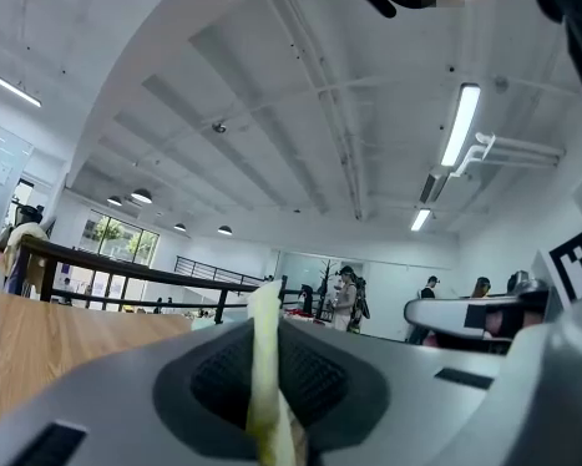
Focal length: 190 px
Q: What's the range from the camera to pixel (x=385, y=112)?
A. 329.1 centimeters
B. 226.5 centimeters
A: B
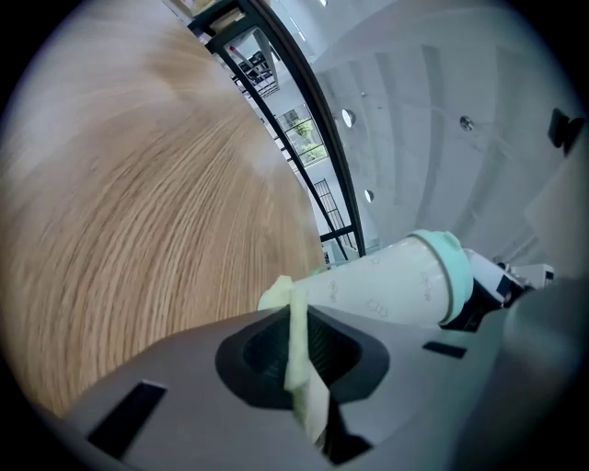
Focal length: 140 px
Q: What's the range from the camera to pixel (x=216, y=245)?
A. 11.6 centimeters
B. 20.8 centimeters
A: A
